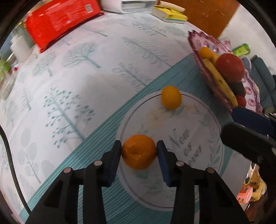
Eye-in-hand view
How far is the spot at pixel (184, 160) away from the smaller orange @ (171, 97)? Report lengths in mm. 96 mm
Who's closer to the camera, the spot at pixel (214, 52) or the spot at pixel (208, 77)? the spot at pixel (208, 77)
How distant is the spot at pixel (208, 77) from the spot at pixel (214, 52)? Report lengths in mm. 201 mm
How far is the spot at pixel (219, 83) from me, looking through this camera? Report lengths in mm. 127 mm
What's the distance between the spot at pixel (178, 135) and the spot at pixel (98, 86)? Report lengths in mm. 148 mm
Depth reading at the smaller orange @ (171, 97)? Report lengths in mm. 140 mm
